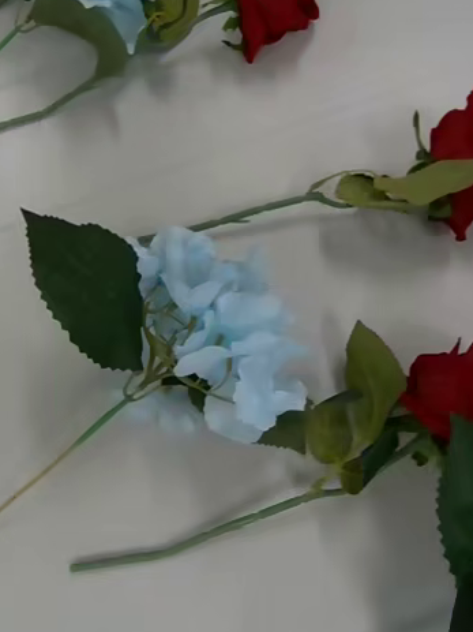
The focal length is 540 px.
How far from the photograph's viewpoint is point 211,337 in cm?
29.5

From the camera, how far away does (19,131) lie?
0.45 meters

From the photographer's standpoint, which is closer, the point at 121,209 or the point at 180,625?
the point at 180,625

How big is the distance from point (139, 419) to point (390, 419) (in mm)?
165

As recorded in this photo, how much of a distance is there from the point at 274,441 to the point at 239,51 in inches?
12.83

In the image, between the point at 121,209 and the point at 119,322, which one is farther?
the point at 121,209

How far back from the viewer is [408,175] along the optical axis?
36.3 centimetres

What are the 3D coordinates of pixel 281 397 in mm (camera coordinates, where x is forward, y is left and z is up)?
(305, -25, -46)

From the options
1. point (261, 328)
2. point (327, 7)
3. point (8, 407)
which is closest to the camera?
point (261, 328)

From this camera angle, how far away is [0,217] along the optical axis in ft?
1.41

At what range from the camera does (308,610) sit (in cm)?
32.3

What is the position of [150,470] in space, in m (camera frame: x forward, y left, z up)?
(0.356, 0.058, -0.104)

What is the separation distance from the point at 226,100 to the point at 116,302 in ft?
0.76

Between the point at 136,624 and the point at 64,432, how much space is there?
13.3 cm

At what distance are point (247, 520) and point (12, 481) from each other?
16.4cm

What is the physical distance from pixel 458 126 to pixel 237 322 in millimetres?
194

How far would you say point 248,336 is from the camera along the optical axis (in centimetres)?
29.3

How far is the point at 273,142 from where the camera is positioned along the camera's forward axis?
0.43 m

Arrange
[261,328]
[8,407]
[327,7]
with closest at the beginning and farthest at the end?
[261,328] < [8,407] < [327,7]

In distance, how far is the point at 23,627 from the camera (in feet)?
1.09

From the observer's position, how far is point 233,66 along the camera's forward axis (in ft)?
1.49

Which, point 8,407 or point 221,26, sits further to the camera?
point 221,26

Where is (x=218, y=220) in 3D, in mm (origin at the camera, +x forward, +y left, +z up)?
(408, 14, 72)
